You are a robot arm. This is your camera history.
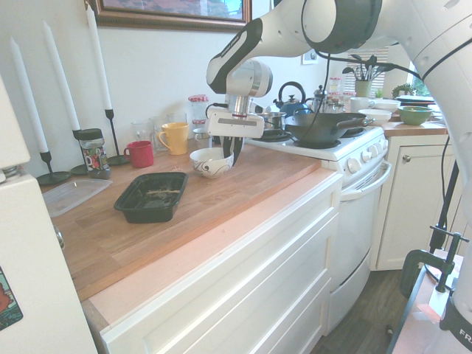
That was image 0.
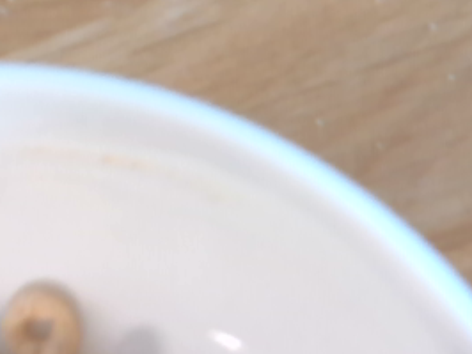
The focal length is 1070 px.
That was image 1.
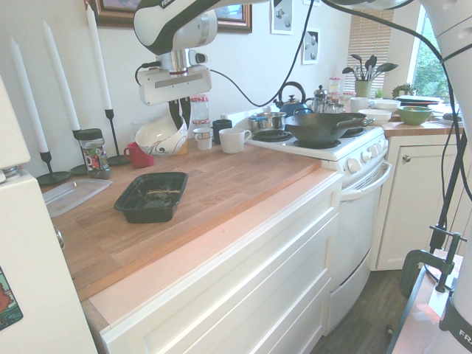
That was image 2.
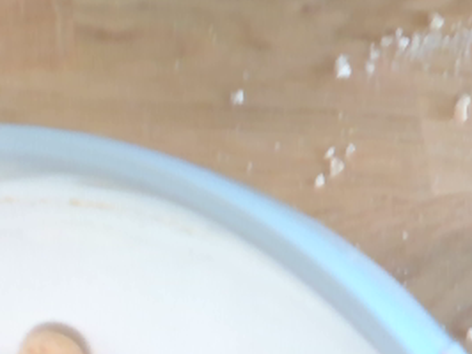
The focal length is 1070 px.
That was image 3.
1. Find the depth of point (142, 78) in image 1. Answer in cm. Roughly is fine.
That's 18 centimetres.
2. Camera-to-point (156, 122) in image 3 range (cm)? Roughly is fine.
Roughly 31 centimetres.
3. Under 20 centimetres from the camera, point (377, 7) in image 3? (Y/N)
N
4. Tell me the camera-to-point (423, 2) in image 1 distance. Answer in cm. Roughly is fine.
Maybe 17 centimetres.
